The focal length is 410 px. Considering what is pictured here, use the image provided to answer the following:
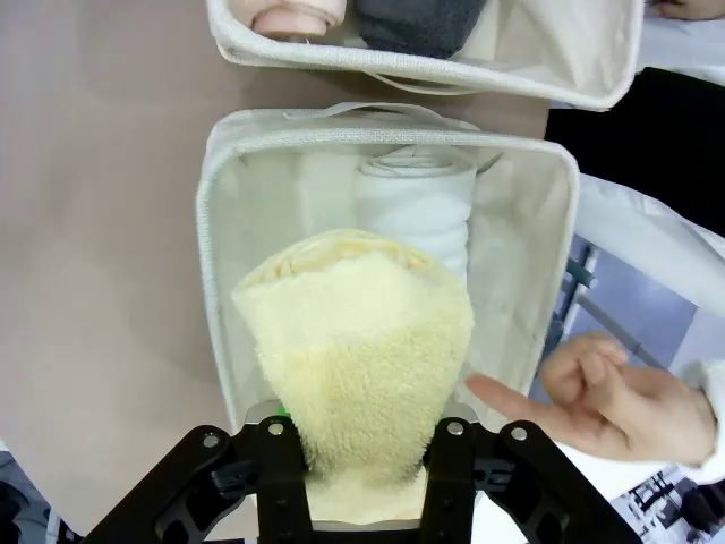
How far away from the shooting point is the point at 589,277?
1475 mm

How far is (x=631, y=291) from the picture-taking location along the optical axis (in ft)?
5.555

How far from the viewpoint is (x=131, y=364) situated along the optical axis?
1.053 feet

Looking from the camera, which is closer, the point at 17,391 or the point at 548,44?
the point at 548,44

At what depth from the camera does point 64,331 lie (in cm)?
28.7

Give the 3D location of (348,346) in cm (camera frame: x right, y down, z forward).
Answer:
(-0.4, 1.7, 10.5)

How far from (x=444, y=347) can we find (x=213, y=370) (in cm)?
29.0

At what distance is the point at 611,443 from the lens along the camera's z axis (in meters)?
0.197

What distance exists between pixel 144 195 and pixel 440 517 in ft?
0.911

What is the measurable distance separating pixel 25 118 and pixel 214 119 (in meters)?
0.148

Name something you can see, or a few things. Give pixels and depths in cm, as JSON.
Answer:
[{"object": "cream-peach towel", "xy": [297, 16], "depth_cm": 19.2}, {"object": "white towel", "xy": [417, 210], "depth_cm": 24.5}, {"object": "yellow towel", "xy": [357, 353], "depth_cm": 10.5}]

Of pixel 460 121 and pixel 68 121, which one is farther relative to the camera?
pixel 460 121

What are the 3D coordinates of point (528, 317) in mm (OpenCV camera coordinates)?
(122, 28, 290)

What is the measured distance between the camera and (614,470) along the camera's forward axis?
79.6 cm

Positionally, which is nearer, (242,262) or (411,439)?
(411,439)

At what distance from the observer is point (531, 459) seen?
9.4cm

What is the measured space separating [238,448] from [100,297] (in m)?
0.258

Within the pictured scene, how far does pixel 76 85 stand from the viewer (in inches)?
8.34
